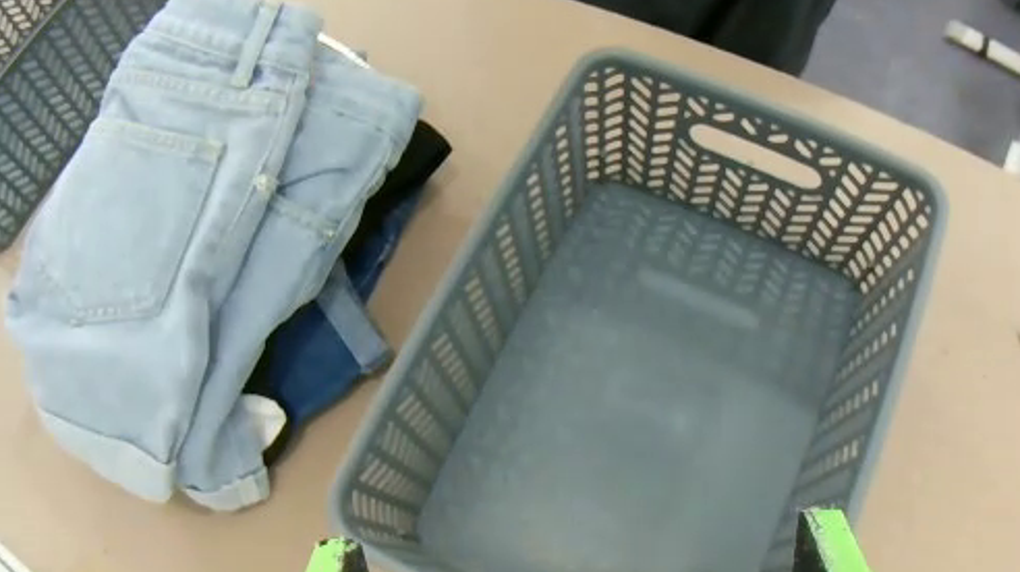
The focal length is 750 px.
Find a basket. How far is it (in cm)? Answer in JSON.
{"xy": [652, 359], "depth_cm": 47.2}
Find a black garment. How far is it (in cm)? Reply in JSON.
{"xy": [768, 23], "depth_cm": 77.0}
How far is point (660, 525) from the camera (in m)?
0.437
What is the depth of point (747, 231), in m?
0.503
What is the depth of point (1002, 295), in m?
0.503
